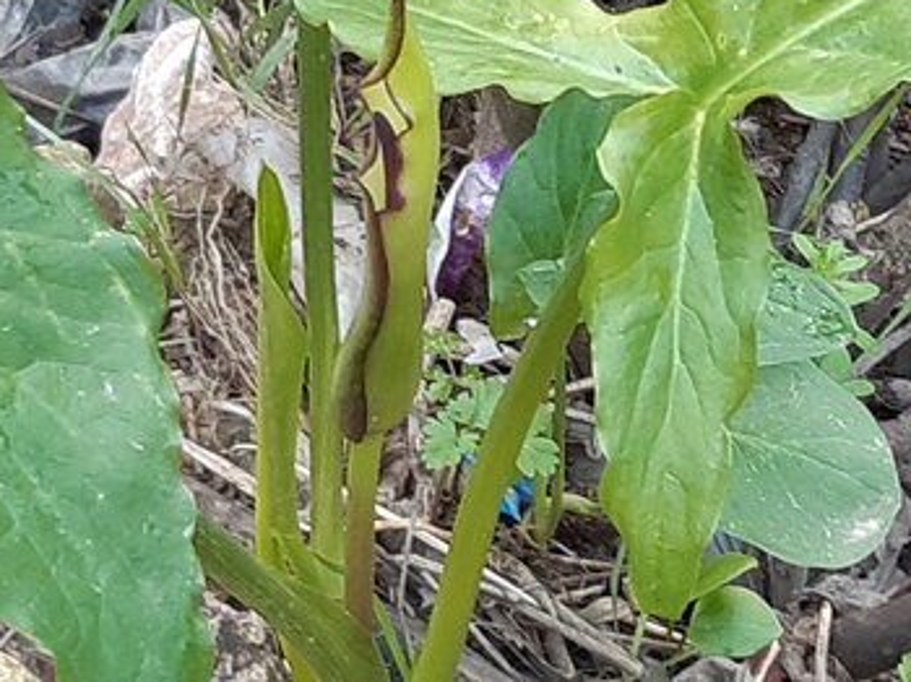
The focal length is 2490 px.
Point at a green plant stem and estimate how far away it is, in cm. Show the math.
Pixel: (495, 482)
Edges: (422, 680), (573, 264)
Apparent size = √((573 - 422)² + (680 - 264)²) = 443 px
True size ≈ 10.2 cm
Distance = focal length · true size / apparent size = 2490 · 10.2 / 443 = 57.3 cm
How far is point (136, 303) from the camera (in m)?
0.45
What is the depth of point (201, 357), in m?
0.81
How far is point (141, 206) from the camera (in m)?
0.81
